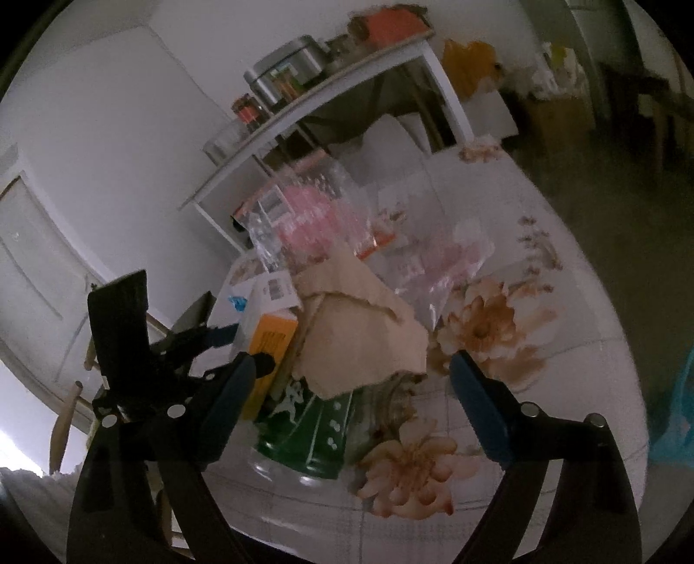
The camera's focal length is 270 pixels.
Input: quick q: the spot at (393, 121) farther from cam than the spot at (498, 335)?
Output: yep
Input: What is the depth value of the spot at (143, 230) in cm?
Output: 123.7 cm
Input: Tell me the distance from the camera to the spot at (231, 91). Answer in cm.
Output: 162.1 cm
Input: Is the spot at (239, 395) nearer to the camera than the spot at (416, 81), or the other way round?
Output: the spot at (239, 395)
